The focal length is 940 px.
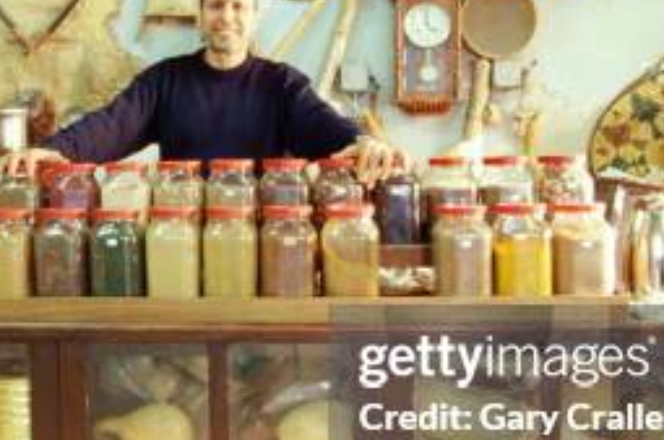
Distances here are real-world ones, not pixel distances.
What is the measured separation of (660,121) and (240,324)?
2.55 meters

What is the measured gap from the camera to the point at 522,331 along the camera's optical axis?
6.92 feet

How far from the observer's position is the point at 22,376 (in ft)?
6.80

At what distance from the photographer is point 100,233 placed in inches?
80.9

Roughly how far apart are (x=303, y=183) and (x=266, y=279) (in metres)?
0.25

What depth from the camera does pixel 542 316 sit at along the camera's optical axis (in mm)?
2102

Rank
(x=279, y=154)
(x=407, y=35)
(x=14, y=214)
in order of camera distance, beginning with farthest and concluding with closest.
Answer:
(x=407, y=35), (x=279, y=154), (x=14, y=214)

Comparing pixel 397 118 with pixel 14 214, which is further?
pixel 397 118

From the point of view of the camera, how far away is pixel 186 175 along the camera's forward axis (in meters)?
2.18

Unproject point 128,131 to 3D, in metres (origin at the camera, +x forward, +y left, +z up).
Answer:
(2.92, 0.64, 0.28)

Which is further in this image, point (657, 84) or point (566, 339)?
point (657, 84)

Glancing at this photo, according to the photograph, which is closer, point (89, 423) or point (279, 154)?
point (89, 423)

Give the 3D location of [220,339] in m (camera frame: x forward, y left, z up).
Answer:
(2.03, 0.24, -0.26)

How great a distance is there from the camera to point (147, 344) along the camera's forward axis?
6.71 ft

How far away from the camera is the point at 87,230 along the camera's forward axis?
6.84ft

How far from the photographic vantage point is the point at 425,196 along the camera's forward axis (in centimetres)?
224

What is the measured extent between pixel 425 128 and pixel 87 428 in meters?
2.32

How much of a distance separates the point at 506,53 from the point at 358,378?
2177 millimetres

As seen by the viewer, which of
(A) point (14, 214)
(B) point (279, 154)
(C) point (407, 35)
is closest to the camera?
(A) point (14, 214)

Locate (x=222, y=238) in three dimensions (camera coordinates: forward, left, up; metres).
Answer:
(2.04, 0.24, -0.04)

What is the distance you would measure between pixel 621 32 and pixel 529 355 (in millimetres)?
2294

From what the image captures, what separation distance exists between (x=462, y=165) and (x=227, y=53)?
964mm

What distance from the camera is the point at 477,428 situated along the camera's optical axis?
213cm
